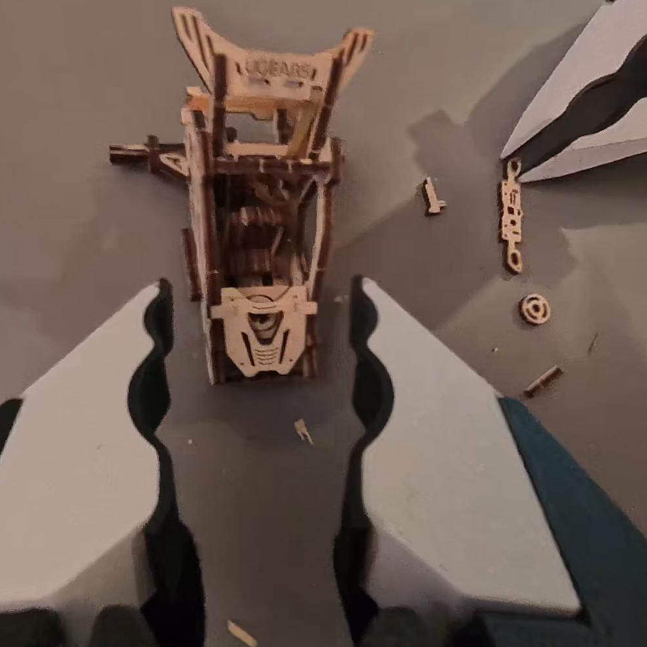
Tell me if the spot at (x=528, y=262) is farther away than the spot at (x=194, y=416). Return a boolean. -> true
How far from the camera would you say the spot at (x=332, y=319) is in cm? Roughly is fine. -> 21 centimetres
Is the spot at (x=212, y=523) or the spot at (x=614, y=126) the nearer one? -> the spot at (x=212, y=523)
